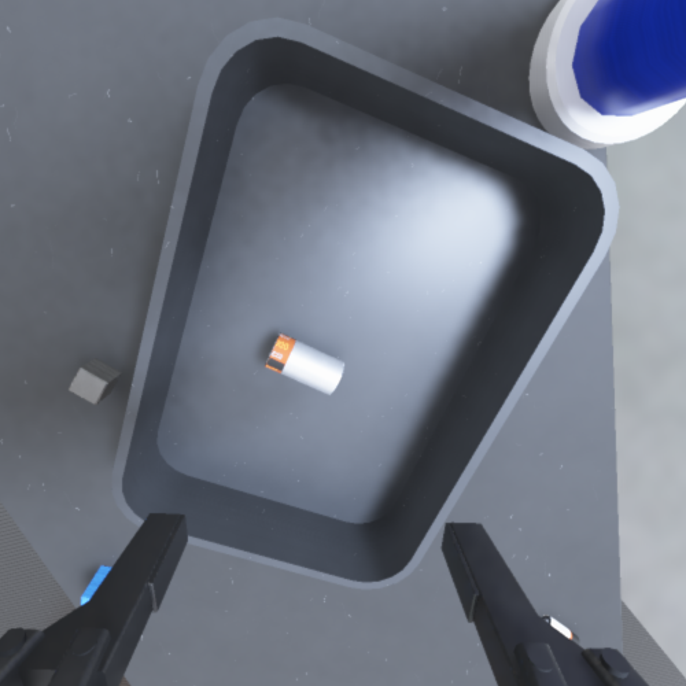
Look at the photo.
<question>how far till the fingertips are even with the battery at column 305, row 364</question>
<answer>about 140 millimetres</answer>
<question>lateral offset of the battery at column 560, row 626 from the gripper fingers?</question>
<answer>237 millimetres right</answer>
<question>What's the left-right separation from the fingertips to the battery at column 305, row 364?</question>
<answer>9 millimetres left</answer>
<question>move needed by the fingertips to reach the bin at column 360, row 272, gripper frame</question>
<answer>28 millimetres right, then 58 millimetres up, then 166 millimetres forward</answer>
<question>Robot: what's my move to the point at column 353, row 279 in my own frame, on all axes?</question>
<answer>23 millimetres right, then 54 millimetres up, then 166 millimetres forward</answer>
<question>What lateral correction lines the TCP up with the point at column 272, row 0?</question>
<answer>27 millimetres left</answer>
